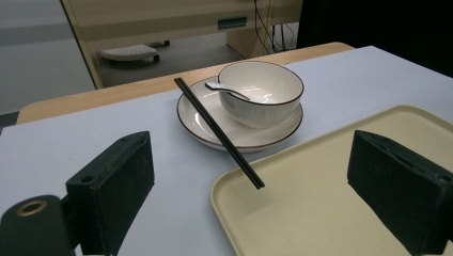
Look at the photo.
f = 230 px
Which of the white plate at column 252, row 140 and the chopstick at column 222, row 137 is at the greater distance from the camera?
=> the white plate
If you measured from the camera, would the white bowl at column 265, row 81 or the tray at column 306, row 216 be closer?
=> the tray
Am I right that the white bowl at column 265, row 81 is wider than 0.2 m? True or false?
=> false
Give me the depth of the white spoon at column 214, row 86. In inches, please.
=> 10.3 in
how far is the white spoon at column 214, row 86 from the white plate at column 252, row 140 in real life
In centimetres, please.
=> 9.7 cm
